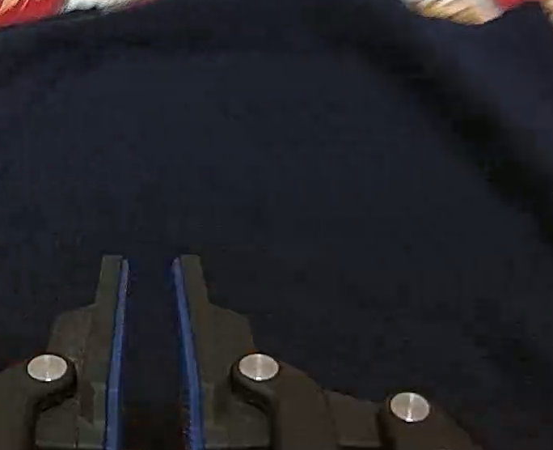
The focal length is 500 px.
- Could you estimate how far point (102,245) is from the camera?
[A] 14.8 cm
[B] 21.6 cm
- [B]
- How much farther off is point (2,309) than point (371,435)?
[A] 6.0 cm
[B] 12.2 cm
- [B]
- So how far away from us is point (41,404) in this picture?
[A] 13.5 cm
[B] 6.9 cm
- [B]
